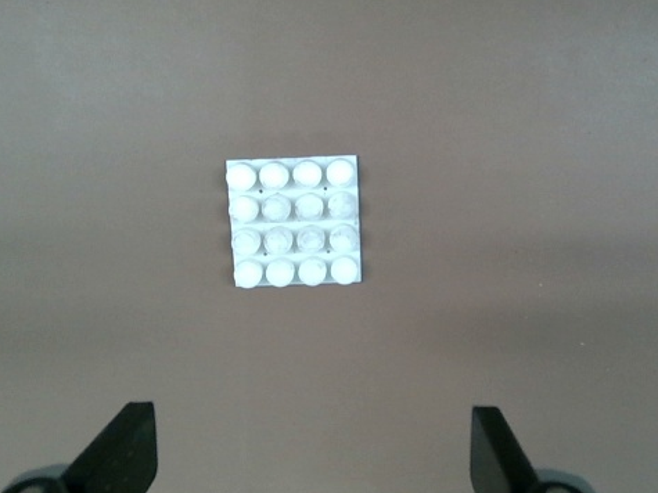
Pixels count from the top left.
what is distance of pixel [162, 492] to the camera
60.6 centimetres.
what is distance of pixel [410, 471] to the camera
58.8 centimetres.
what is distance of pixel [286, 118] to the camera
52.1 centimetres.
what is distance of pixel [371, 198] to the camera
53.4 centimetres.
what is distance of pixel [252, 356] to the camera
57.1 centimetres.
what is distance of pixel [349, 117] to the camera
51.8 centimetres.
